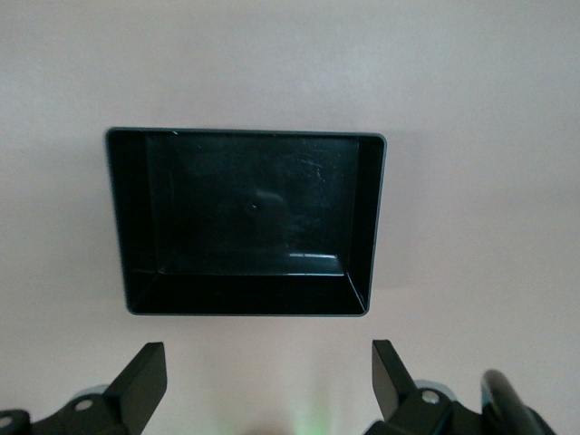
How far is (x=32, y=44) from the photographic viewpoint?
1.491 feet

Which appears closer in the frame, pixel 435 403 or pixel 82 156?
pixel 435 403

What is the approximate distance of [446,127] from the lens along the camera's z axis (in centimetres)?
49.6

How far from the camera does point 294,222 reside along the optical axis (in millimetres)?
537

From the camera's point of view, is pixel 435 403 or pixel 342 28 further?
pixel 342 28

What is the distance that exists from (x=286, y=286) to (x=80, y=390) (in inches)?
17.11

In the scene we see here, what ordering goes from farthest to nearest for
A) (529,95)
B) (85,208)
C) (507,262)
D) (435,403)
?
(507,262), (85,208), (529,95), (435,403)

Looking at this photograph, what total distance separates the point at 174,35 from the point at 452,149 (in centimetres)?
41.4

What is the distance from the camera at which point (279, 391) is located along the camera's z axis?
63.3 centimetres

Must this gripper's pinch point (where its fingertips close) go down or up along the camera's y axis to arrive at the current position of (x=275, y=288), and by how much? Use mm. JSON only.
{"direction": "down", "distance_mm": 45}

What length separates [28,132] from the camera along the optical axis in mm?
488

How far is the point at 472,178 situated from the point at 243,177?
0.339 metres

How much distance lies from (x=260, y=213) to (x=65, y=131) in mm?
297

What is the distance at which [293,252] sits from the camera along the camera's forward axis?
0.552 metres

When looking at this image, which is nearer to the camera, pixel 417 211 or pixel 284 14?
pixel 284 14

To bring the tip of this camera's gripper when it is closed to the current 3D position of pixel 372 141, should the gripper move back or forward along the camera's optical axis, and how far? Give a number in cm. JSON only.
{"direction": "forward", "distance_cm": 27.4}

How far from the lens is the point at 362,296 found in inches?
19.18

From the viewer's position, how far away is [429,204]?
53.0cm

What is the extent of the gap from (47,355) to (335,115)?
0.626 metres

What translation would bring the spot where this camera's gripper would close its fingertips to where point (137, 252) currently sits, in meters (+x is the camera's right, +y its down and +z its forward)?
(-0.204, -0.013, 0.321)

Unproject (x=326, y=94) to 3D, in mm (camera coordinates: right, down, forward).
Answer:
(47, -170, 480)

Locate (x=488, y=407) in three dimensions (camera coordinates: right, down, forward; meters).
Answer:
(0.059, 0.056, 0.103)

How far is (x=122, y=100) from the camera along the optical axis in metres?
0.478

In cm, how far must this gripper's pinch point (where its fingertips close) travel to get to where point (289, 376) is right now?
51.1

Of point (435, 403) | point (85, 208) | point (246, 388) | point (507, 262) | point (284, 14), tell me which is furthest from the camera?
point (246, 388)

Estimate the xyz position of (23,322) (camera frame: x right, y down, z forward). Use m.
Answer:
(-0.450, 0.173, 0.580)

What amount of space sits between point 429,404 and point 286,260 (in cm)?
46.0
